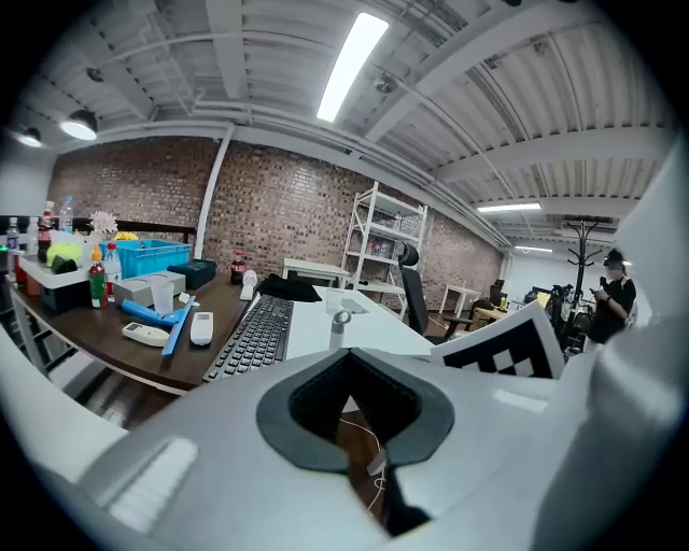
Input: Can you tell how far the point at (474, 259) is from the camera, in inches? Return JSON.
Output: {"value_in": 162.2}
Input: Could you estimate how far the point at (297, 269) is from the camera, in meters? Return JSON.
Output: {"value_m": 1.783}
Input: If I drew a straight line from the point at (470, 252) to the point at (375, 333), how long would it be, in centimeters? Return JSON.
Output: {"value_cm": 500.0}
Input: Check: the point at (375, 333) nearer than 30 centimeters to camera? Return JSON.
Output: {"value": false}
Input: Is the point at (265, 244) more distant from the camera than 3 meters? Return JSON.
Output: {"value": false}
